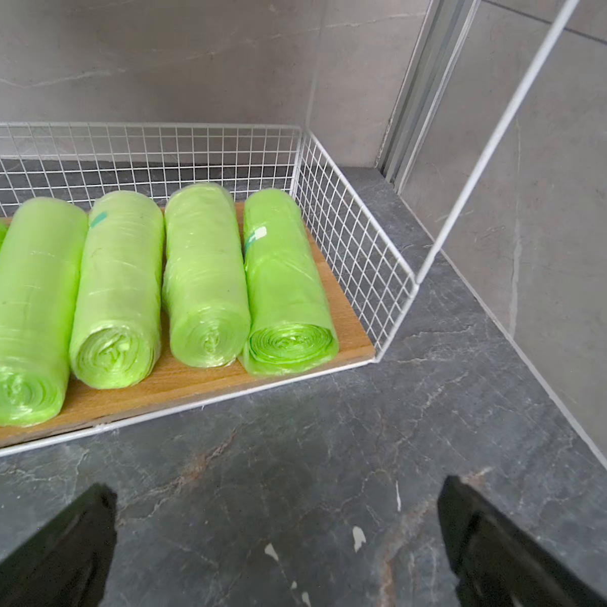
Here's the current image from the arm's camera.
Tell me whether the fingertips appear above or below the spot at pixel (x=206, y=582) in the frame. above
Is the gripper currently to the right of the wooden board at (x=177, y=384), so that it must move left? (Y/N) Y
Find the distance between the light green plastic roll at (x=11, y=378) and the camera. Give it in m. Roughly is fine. 0.16 m
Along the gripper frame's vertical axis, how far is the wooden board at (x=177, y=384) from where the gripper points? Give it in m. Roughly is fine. down: 0.05 m
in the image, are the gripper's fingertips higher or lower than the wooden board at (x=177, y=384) lower
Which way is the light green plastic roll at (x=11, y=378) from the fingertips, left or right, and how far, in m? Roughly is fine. left: 0.13 m
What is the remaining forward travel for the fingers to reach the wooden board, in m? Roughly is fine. 0.11 m
